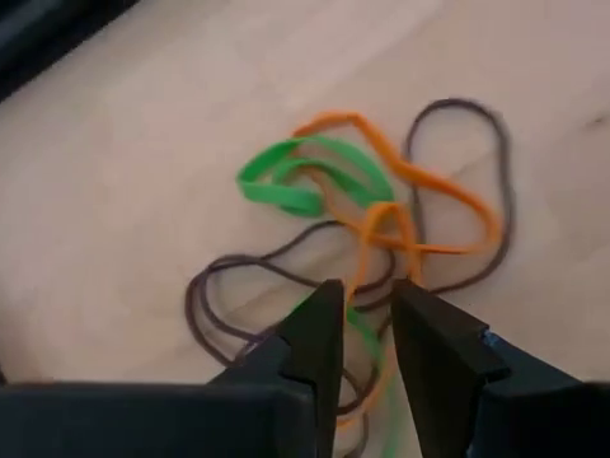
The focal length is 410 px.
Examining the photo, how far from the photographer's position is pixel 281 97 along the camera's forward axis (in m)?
0.146

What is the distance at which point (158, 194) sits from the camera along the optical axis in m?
0.155

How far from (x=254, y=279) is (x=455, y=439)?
0.312ft

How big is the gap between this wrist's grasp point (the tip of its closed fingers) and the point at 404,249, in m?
0.038

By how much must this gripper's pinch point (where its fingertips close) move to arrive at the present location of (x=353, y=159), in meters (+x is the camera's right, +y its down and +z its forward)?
(0.000, -0.044, 0.032)

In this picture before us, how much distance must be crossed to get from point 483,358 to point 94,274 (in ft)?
0.474

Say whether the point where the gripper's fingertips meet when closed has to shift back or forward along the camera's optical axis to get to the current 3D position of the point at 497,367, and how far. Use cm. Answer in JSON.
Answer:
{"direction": "back", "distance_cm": 4.8}

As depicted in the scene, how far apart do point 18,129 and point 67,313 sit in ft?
0.239

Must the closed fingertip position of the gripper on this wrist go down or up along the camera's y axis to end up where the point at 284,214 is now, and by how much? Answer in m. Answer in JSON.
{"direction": "up", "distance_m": 0.025}

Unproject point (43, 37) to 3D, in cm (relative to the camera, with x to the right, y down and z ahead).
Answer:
(-9.2, -6.7, 15.0)

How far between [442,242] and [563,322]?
0.160 feet

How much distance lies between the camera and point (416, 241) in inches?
5.49

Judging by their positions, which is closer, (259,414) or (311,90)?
(259,414)

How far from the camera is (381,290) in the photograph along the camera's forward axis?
0.142 meters

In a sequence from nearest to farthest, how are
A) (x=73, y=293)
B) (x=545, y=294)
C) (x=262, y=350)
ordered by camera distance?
1. (x=262, y=350)
2. (x=545, y=294)
3. (x=73, y=293)

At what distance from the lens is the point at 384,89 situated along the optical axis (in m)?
0.141

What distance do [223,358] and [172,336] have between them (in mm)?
21

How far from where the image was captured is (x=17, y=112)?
16.3 centimetres

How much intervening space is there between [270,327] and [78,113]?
0.107 metres

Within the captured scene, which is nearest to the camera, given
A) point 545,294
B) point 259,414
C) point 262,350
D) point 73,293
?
point 259,414

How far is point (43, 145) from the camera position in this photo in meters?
0.162

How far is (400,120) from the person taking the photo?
0.140 metres

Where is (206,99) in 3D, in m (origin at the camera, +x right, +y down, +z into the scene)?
(-0.035, -0.046, 0.151)

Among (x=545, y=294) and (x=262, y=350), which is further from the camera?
(x=545, y=294)

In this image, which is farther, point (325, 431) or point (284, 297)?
point (284, 297)

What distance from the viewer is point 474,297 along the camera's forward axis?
0.137m

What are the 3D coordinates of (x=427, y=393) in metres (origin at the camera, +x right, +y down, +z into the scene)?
(0.024, 0.032, 0.078)
